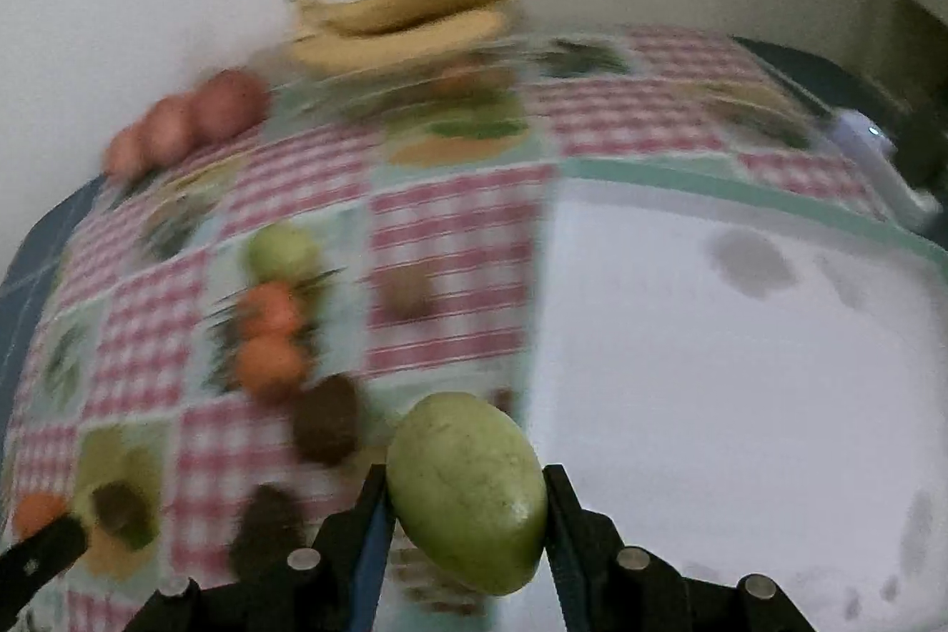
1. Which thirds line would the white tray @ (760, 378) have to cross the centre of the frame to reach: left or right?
Left
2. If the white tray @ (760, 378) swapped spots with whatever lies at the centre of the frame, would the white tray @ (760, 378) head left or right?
Left
